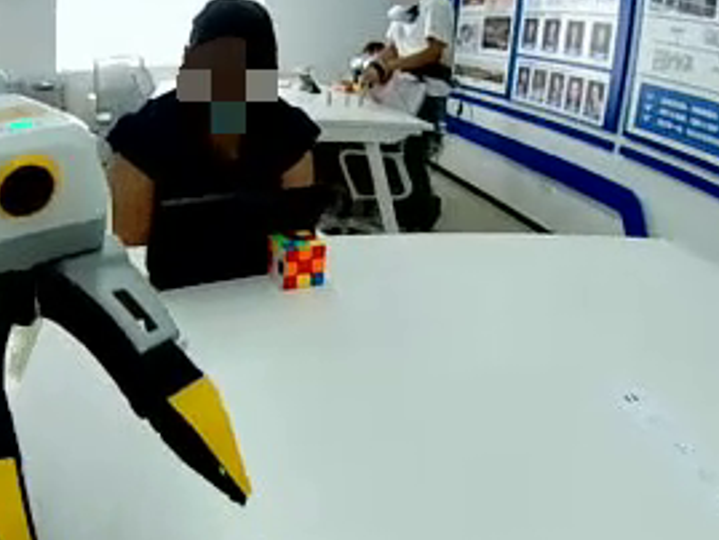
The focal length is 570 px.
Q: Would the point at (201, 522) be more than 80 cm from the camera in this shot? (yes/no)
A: No.
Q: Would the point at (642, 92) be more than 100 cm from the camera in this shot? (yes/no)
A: Yes.
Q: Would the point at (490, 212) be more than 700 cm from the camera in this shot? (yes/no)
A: No.
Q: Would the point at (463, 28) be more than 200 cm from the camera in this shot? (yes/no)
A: Yes.
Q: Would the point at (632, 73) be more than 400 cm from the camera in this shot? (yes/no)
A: No.
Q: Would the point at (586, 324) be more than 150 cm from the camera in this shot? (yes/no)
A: No.
